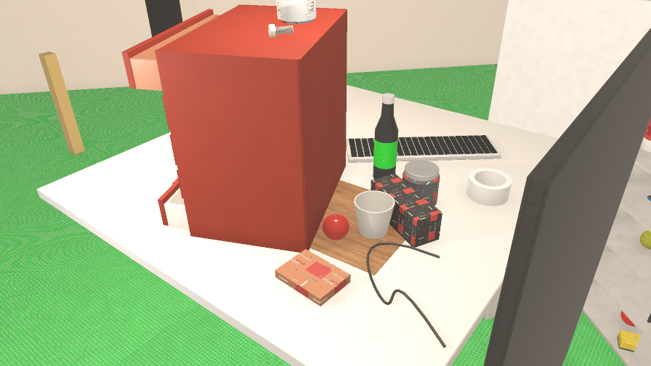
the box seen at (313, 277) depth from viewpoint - 97.3cm
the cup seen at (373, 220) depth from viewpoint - 106.6cm
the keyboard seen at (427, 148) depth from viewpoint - 143.8cm
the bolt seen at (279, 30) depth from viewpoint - 96.3cm
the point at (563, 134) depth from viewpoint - 49.6cm
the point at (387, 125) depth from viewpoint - 123.7cm
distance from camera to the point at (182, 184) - 105.2cm
